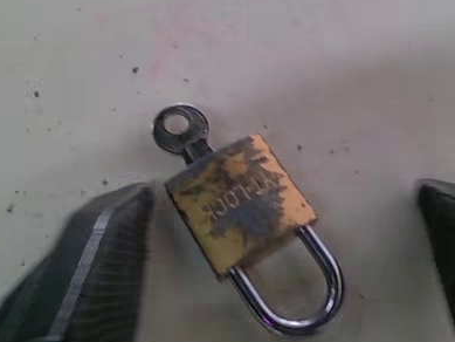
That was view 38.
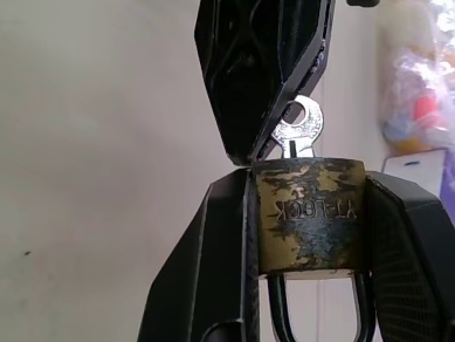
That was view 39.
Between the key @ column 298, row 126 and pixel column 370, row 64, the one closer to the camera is the key @ column 298, row 126.
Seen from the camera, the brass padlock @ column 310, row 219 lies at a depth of 4 inches.
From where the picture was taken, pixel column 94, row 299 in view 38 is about 3 inches away.
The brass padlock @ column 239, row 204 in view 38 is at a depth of 4 inches.
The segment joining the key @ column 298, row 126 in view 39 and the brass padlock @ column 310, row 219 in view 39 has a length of 1 inch.
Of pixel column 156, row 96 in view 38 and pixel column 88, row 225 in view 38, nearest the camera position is pixel column 88, row 225 in view 38.
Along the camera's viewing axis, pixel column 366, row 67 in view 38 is 5 inches out.
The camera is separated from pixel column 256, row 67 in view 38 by 5 inches.
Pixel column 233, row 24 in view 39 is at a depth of 4 inches.
